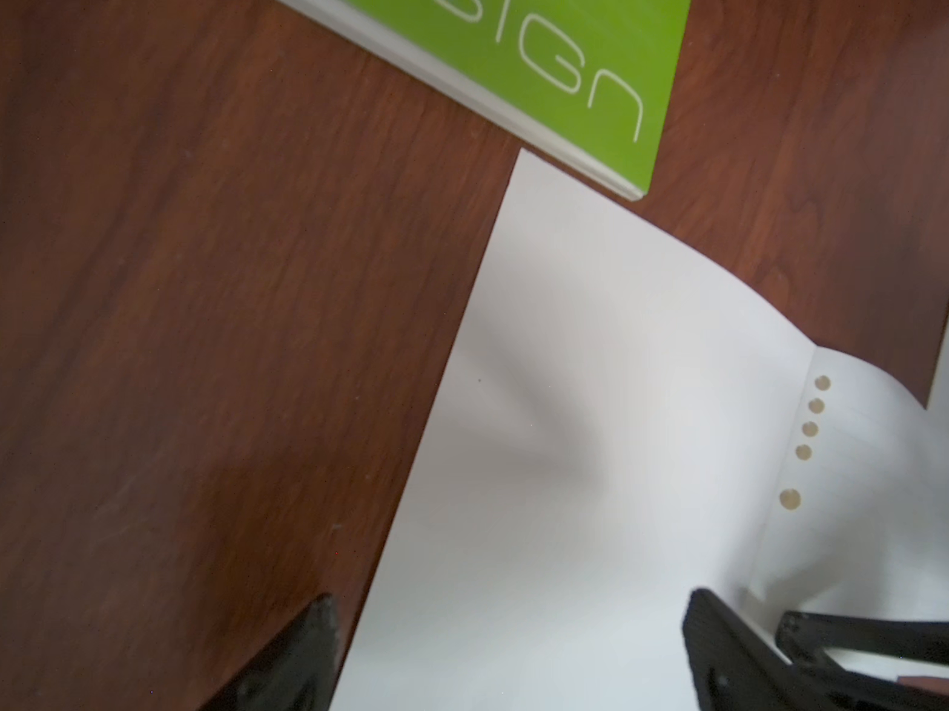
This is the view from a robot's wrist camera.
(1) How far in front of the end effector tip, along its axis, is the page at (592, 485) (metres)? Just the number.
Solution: 0.041
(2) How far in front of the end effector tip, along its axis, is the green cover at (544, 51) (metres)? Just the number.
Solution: 0.074
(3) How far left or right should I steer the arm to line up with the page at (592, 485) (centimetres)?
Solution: right by 2.4
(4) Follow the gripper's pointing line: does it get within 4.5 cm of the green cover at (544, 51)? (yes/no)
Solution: No
